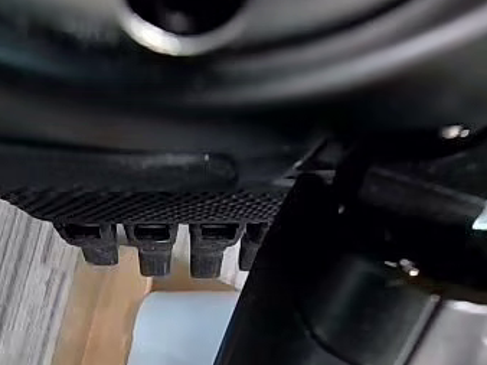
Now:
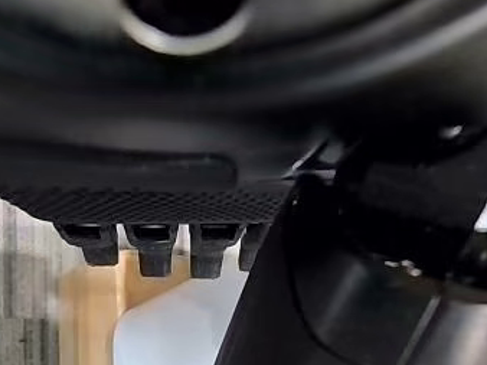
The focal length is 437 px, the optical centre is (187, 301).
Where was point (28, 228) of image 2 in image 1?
hidden
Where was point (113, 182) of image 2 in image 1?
on the gripper
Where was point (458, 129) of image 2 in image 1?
on the gripper
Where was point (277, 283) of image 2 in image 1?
on the gripper
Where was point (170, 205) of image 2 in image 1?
on the gripper
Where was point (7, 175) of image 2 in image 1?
on the gripper
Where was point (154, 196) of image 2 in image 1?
on the gripper
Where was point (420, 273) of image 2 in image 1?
on the gripper
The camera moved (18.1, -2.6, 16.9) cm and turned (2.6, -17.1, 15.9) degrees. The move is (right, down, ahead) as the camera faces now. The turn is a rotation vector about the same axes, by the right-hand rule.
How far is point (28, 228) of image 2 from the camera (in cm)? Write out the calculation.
In image 1: hidden, so can't triangulate
Depth by eye ~ 55.1 cm
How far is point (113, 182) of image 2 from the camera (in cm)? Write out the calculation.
In image 1: it moves with the camera, so can't triangulate
Depth by eye ~ 6.6 cm
